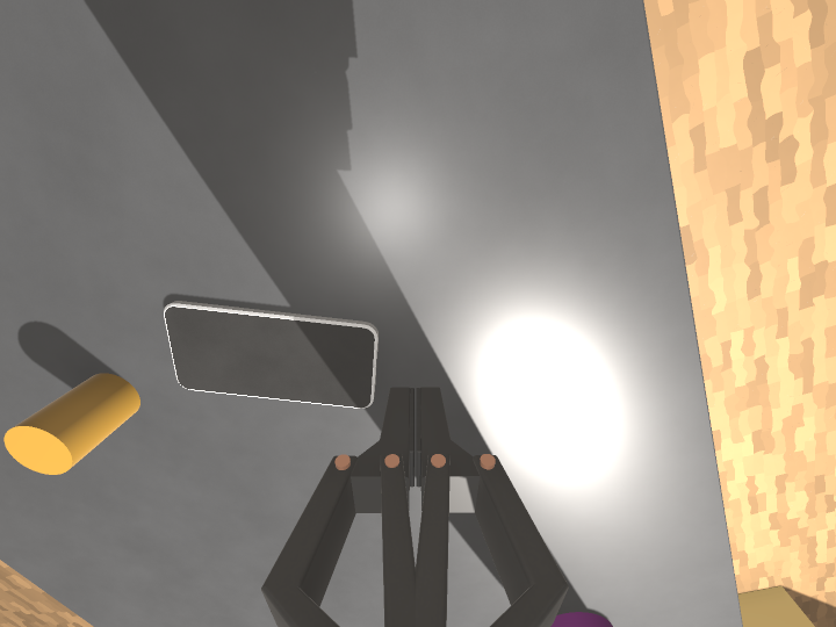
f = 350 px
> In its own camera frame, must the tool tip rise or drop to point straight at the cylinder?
Down
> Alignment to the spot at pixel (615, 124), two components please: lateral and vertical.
Right: 0.118 metres, then up: 0.098 metres
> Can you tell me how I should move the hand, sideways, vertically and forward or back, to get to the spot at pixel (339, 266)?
Left: 0.053 metres, then up: 0.011 metres, then forward: 0.123 metres
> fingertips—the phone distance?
About 0.164 metres
